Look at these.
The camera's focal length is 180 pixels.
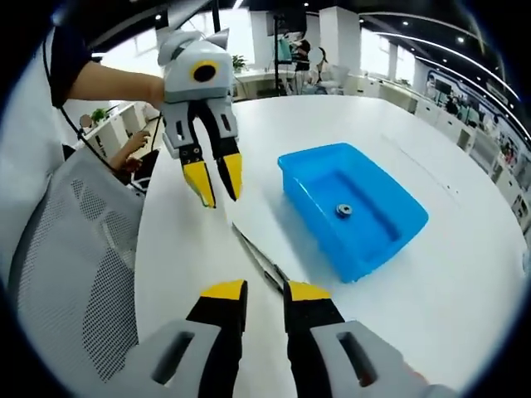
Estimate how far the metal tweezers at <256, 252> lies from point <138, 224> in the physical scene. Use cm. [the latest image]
21.8 cm
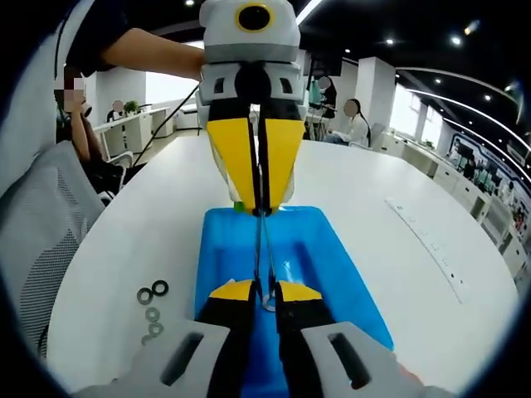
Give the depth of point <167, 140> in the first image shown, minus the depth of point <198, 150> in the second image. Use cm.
-31.8 cm
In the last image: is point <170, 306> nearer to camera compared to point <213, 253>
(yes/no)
yes
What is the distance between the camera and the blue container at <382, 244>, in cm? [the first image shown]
17.4 cm
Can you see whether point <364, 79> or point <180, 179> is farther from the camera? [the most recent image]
point <364, 79>
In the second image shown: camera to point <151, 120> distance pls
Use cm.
279.1 cm
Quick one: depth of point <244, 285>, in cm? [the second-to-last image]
9.4 cm
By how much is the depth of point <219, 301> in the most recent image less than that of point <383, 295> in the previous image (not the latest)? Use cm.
5.7 cm
